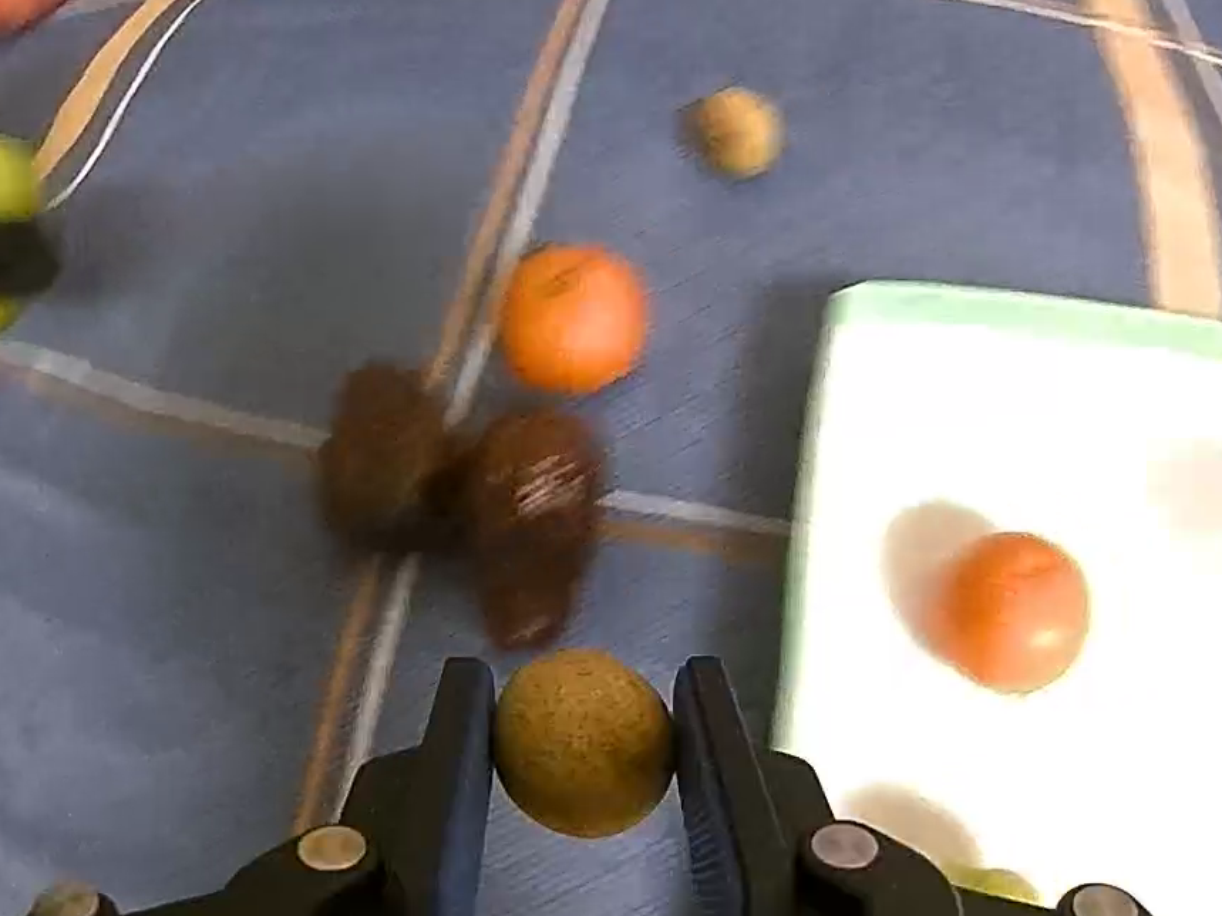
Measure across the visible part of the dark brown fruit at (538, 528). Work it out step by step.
Actual size ≈ 2.9 cm
Endpoints: (465, 528), (598, 528)
Size in the image = 598 - 465 = 133 px
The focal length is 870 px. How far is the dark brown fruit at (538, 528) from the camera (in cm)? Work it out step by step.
Distance from the camera = focal length × actual size / size in the image = 870 × 2.9 / 133 = 19.0 cm
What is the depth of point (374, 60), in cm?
29.8
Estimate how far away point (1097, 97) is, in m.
0.240
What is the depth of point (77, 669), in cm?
21.2
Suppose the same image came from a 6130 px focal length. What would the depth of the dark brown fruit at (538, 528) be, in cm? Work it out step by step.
Distance from the camera = focal length × actual size / size in the image = 6130 × 2.9 / 133 = 133.7 cm
